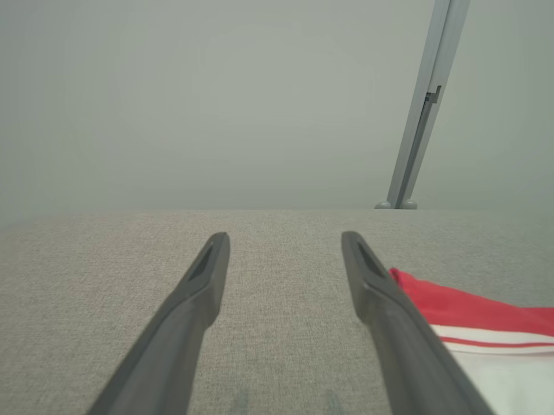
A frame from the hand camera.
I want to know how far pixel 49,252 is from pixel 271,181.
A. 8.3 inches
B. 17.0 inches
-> B.
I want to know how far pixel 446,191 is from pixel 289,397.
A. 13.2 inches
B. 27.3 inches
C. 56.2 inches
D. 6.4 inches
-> B.
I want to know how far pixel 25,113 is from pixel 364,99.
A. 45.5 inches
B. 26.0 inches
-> B.
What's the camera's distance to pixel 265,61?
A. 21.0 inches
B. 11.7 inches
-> A.
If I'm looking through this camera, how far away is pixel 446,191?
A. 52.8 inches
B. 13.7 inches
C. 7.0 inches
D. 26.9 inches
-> D.
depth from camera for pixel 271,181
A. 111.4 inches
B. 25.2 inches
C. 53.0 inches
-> B.
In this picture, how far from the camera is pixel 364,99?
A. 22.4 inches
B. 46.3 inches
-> A.
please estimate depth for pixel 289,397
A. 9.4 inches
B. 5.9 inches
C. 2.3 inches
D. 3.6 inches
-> B.
